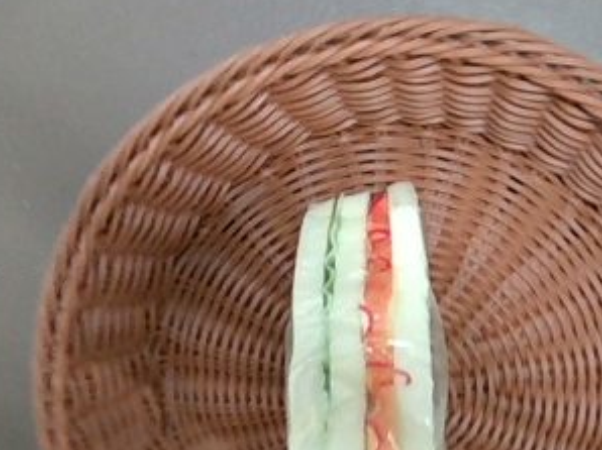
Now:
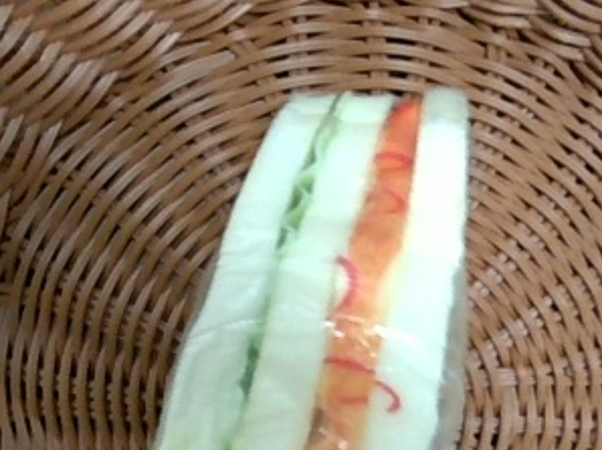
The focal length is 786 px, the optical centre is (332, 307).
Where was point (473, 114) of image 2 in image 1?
[424, 182]
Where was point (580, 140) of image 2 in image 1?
[500, 180]
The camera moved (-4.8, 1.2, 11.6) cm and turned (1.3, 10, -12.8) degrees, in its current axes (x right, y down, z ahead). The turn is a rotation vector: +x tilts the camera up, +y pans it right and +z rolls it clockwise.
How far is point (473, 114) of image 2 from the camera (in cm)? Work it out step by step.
Same point in image 1: (424, 182)
Lens distortion: small
Corrected for the turn = (424, 182) rotated by (-1.3, -10, 12.8) degrees = (311, 209)
Disparity in x = 311 - 473 = -162 px
Pixels from centre = 311 - 332 = -21 px
Depth = (focal length * move right - pixels from centre * move ahead) / disparity = (786 * (-4.8) - (-21) * 11.6) / (-162) = (-3772.8 - (-243.6)) / (-162) = -3529.2 / (-162) = 21.8 cm
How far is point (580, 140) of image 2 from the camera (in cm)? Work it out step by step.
Same point in image 1: (500, 180)
Lens distortion: small
Corrected for the turn = (500, 180) rotated by (-1.3, -10, 12.8) degrees = (382, 225)
Disparity in x = 382 - 580 = -198 px
Pixels from centre = 382 - 332 = 50 px
Depth = (focal length * move right - pixels from centre * move ahead) / disparity = (786 * (-4.8) - 50 * 11.6) / (-198) = (-3772.8 - 580) / (-198) = -4352.8 / (-198) = 22.0 cm
